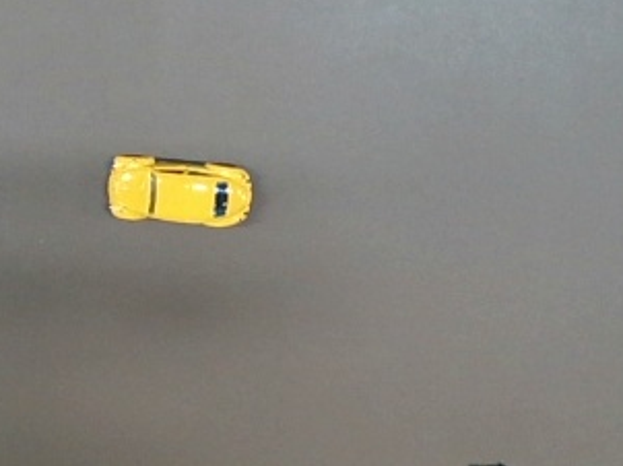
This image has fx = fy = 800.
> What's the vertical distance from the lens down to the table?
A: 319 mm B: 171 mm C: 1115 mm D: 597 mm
D
